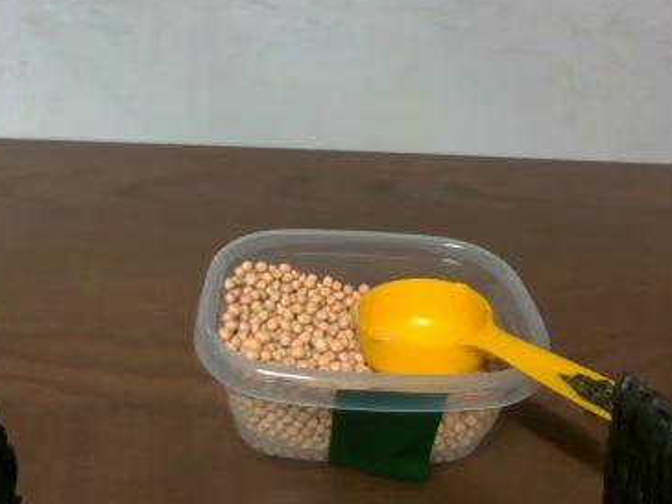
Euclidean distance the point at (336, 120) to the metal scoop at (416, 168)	no metal scoop in view
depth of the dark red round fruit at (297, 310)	not in this picture
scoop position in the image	(438, 329)
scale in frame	NO
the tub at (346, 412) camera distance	26 centimetres
